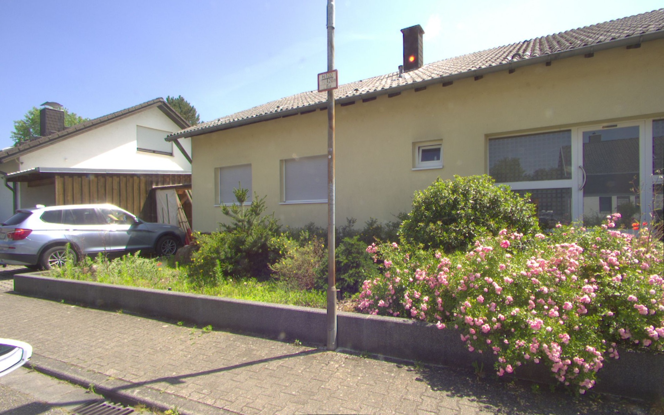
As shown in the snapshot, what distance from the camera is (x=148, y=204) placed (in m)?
13.6

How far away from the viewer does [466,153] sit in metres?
7.08

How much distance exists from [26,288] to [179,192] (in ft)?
27.1

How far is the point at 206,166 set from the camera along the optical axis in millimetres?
11431

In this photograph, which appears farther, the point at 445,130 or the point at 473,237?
the point at 445,130

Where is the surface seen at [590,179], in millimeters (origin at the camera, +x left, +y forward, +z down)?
(-4793, 6308, -618)

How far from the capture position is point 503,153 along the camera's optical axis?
7.10 meters

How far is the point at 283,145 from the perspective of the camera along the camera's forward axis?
9646mm

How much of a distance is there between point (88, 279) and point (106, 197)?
22.7 ft

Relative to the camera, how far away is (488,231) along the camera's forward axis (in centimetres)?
421

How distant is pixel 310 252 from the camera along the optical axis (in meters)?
5.76

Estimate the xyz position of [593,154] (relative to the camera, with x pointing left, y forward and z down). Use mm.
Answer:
(-4827, 6279, -1065)

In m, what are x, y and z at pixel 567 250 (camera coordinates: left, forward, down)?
(-2.38, 3.44, 0.35)

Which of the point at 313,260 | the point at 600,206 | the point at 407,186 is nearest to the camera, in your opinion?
the point at 313,260

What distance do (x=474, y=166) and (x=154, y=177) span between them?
1222cm

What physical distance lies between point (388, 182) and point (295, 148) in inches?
115

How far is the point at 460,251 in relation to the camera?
4196 mm

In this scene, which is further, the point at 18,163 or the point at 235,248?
the point at 18,163

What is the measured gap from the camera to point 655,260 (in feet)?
10.00

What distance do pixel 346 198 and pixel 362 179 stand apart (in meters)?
0.63

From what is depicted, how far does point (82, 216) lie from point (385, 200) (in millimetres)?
8409

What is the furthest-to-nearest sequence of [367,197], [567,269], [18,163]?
[18,163]
[367,197]
[567,269]

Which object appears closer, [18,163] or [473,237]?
[473,237]
